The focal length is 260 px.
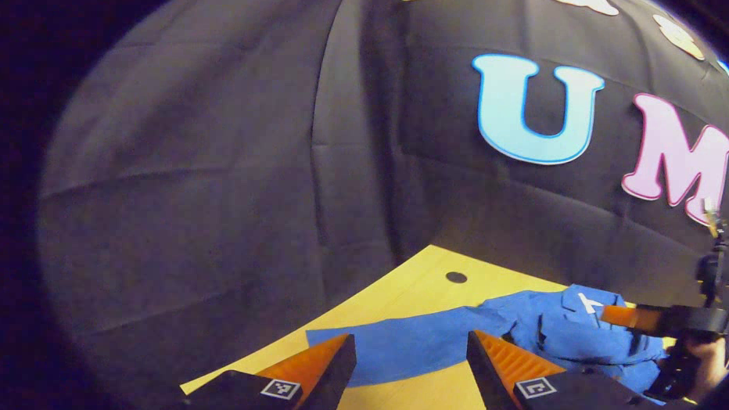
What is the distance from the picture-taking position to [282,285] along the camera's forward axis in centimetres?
68.1

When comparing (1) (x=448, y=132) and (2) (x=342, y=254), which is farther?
(2) (x=342, y=254)

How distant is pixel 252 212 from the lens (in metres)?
0.605

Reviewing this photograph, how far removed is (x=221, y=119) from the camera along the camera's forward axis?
511 millimetres

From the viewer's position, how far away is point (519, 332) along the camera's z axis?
0.309 m

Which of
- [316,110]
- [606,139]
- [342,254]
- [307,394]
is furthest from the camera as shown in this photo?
[342,254]

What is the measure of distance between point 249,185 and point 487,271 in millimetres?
658

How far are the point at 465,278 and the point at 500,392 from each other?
503 millimetres

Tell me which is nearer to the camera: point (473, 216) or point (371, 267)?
point (473, 216)

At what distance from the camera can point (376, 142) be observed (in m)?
0.738

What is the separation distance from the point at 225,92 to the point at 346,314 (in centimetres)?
62.9

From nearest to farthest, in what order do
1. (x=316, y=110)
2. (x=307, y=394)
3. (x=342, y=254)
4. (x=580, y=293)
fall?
(x=307, y=394), (x=580, y=293), (x=316, y=110), (x=342, y=254)

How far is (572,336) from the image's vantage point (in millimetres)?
252

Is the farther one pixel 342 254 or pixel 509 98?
pixel 342 254

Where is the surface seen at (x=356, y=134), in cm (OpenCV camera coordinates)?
(-3.1, -24.1, 72.6)

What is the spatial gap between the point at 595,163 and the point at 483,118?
0.300 m

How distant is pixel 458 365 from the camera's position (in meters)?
0.256

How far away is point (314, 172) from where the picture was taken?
2.254 ft

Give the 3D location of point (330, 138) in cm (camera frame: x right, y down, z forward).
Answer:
(-10.2, -21.7, 69.0)

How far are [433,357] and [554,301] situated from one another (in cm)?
37.4

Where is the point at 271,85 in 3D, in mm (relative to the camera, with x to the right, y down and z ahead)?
(-260, -361, 562)

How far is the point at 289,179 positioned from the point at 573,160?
0.708 m

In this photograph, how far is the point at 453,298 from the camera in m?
0.430
